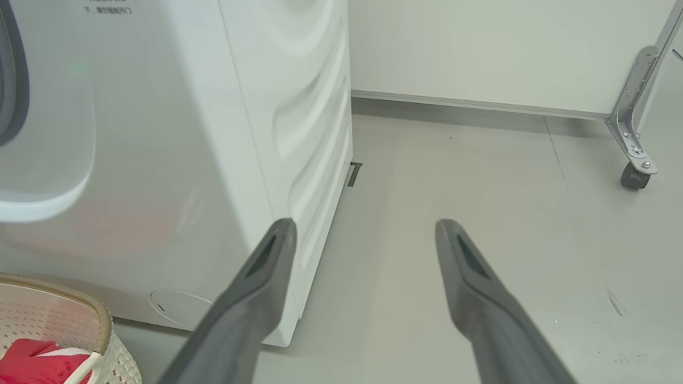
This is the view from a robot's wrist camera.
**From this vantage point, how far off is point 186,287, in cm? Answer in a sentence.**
Along the camera's viewing axis, point 186,287 is 38.9 centimetres out.

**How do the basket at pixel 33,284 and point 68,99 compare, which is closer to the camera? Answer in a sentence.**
The basket at pixel 33,284 and point 68,99 differ in depth, and the closer of them is point 68,99.

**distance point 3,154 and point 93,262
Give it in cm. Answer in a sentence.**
The Euclidean distance from point 3,154 to point 93,262 measures 13.2 centimetres.

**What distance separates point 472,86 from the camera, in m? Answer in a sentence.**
The camera sees point 472,86 at a depth of 0.810 metres.

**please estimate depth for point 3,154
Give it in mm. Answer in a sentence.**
From where the picture was taken, point 3,154 is about 329 millimetres away.

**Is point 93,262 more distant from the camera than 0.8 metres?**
No

